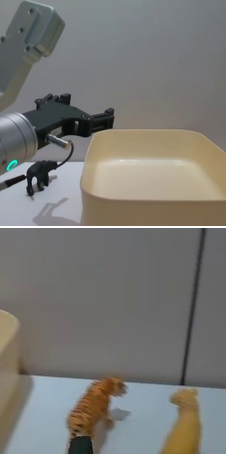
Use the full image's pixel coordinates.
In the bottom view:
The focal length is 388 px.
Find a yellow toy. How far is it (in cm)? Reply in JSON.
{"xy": [180, 443], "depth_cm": 30.6}
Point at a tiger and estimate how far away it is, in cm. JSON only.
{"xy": [94, 405], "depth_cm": 34.9}
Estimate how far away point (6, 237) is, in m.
0.402
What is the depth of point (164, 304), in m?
0.445
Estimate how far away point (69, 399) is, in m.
0.435
